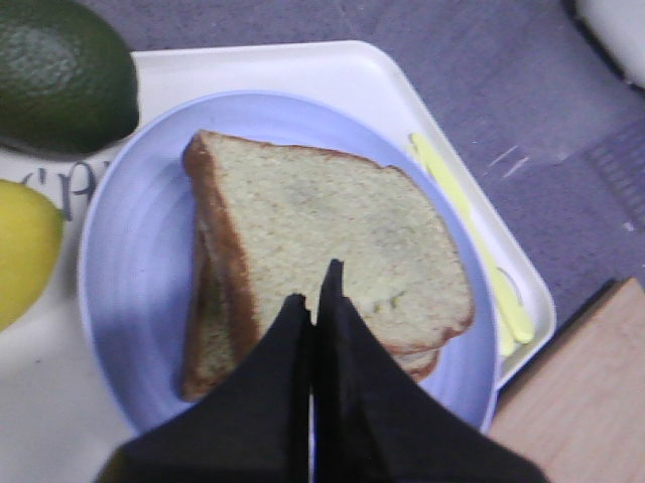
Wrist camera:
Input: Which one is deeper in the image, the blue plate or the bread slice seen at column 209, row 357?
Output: blue plate
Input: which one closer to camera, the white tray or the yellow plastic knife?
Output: white tray
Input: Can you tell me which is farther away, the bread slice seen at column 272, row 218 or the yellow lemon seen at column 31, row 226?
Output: bread slice
